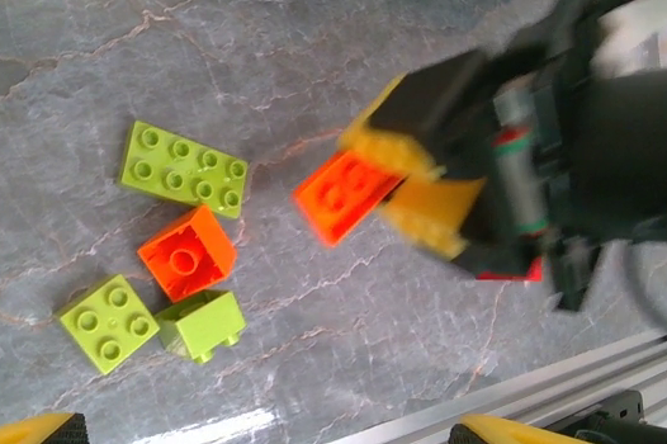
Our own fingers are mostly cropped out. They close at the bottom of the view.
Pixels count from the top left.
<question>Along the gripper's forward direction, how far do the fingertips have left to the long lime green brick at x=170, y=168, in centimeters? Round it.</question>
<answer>17 cm</answer>
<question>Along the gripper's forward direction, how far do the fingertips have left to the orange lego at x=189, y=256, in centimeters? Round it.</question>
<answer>14 cm</answer>
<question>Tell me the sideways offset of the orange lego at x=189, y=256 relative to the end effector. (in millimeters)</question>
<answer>37 mm left</answer>
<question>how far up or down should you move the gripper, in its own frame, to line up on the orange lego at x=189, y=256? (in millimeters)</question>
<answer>33 mm down</answer>
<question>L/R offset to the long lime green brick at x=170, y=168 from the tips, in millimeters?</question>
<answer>48 mm left</answer>
